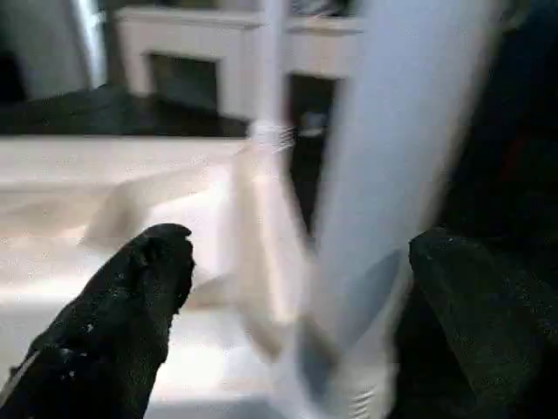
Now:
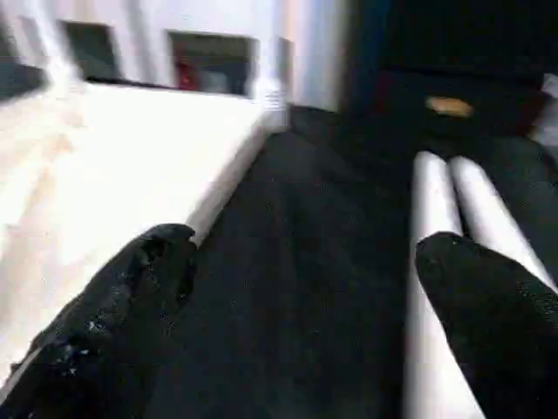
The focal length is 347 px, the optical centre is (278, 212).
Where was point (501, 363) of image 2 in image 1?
on the gripper
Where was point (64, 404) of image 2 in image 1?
on the gripper
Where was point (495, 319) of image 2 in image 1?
on the gripper
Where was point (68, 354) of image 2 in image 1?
on the gripper
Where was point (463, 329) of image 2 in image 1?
on the gripper
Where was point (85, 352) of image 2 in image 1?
on the gripper
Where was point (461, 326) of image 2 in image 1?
on the gripper
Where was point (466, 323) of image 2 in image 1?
on the gripper
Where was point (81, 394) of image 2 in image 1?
on the gripper
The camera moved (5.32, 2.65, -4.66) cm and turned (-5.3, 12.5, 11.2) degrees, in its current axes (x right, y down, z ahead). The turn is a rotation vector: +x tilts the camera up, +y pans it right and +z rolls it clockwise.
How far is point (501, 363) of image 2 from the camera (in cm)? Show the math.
In image 1: it moves with the camera, so can't triangulate
Estimated depth ≈ 6.6 cm
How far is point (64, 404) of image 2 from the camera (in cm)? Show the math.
In image 1: it moves with the camera, so can't triangulate
Estimated depth ≈ 5.1 cm
